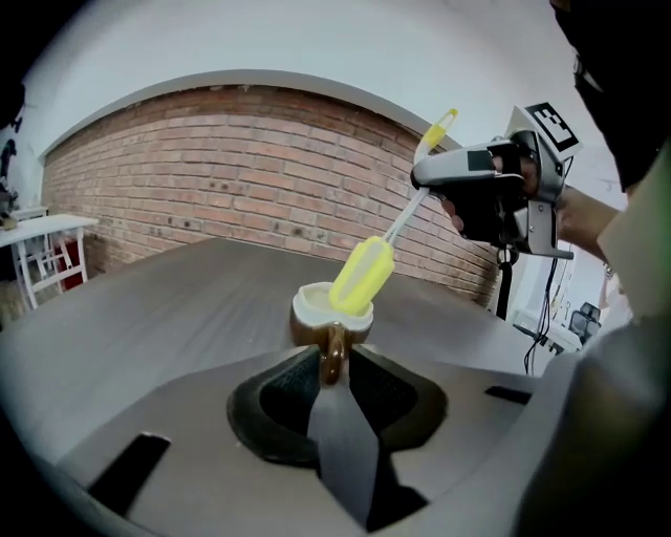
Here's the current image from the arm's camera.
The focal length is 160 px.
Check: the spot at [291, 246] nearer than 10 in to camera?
nope
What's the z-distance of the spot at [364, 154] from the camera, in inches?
Estimated at 22.9 in.
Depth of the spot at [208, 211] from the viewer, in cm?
54.2 cm.
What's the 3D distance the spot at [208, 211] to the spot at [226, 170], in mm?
It's about 190 mm.
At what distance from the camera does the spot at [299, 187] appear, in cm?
It's 58.4 cm away.
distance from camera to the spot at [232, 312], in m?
Estimated at 0.201 m.
